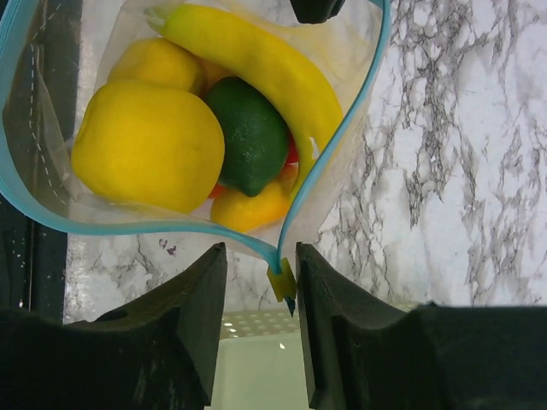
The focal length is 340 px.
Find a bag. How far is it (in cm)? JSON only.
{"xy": [44, 104], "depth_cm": 29.2}
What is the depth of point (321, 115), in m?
0.206
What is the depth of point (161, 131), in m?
0.157
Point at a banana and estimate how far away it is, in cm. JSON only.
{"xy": [211, 33], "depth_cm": 19.4}
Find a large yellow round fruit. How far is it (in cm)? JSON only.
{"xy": [149, 145], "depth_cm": 15.4}
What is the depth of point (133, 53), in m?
0.214
